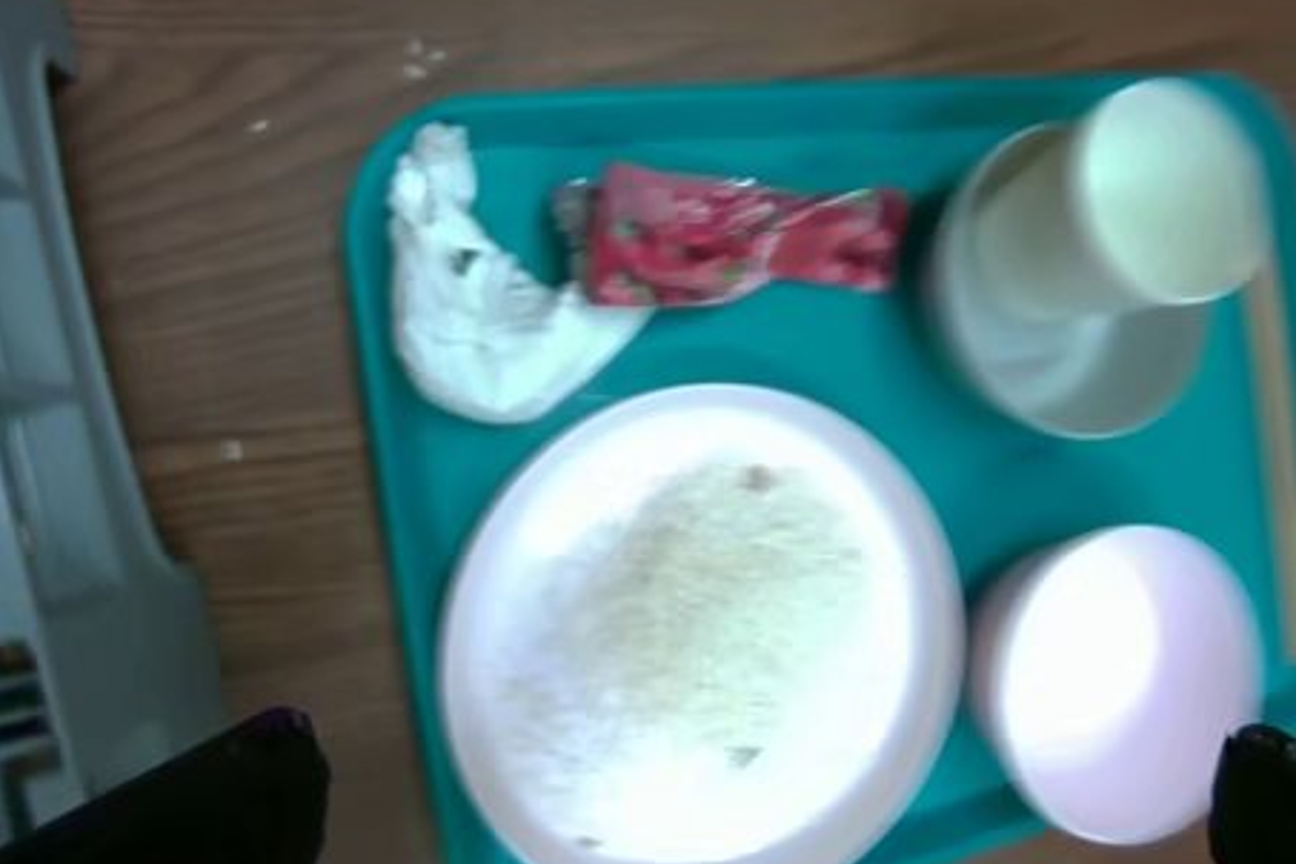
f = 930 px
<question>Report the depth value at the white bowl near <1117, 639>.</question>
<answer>39.1 centimeters.</answer>
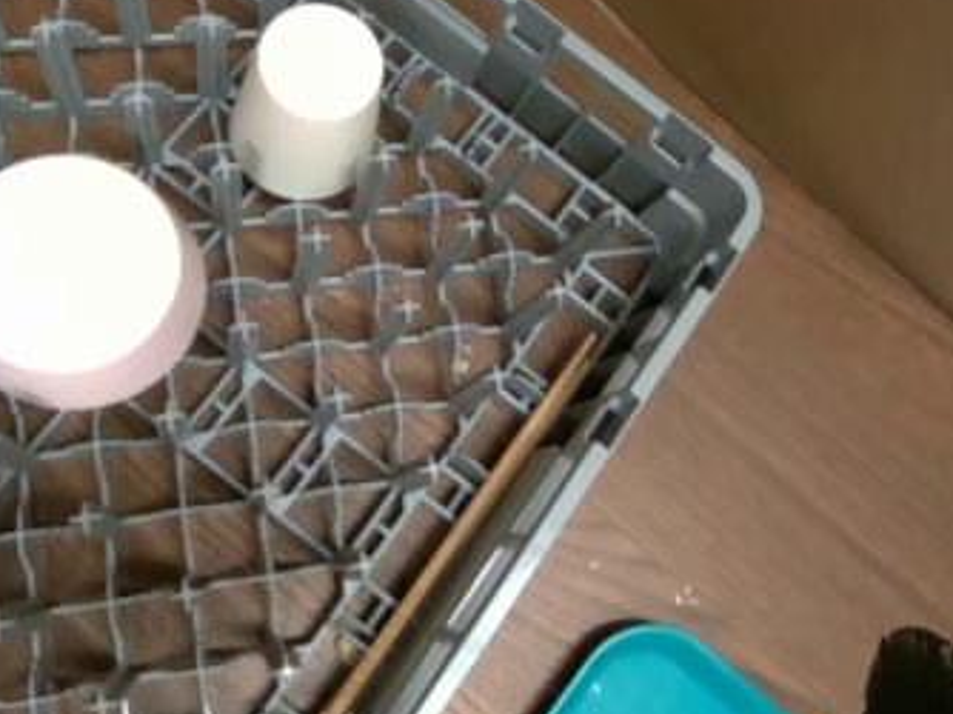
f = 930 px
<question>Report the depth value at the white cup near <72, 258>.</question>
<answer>40.1 centimeters.</answer>
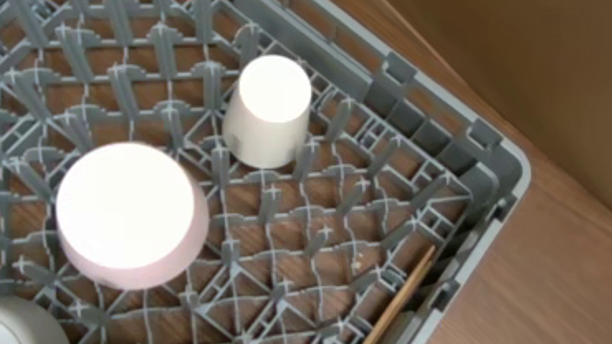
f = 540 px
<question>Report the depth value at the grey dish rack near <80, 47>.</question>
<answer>47.9 centimeters.</answer>
